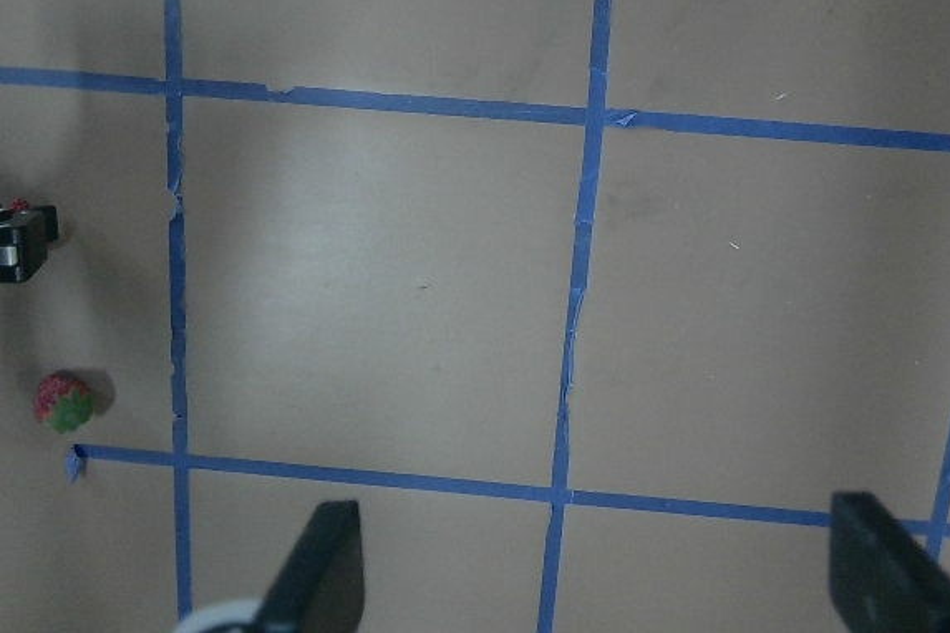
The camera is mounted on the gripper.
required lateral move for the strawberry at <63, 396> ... left
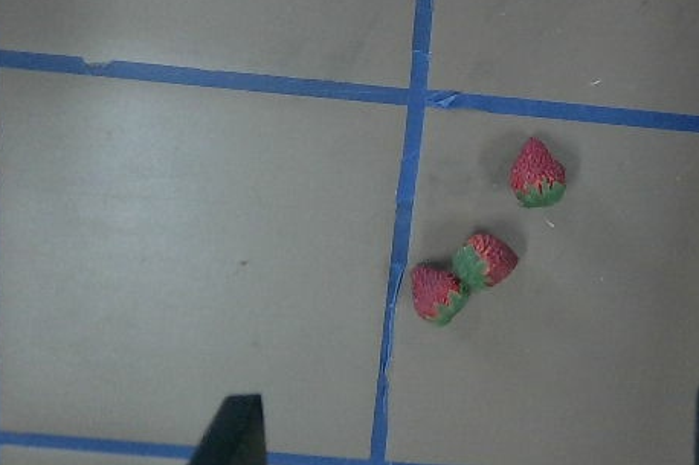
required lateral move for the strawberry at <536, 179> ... right
